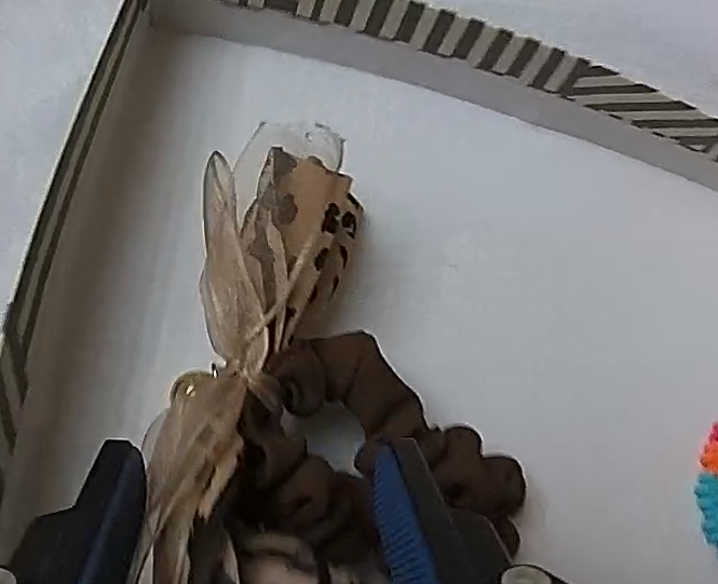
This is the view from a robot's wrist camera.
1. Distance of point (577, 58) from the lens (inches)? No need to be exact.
The depth is 8in.
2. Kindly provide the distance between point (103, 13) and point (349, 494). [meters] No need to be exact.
About 0.17m.
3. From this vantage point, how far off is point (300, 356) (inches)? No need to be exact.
Roughly 6in.
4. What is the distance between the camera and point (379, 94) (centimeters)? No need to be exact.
That's 22cm.
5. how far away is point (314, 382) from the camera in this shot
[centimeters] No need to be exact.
Somewhere near 15cm.
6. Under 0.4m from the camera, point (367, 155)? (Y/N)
Y
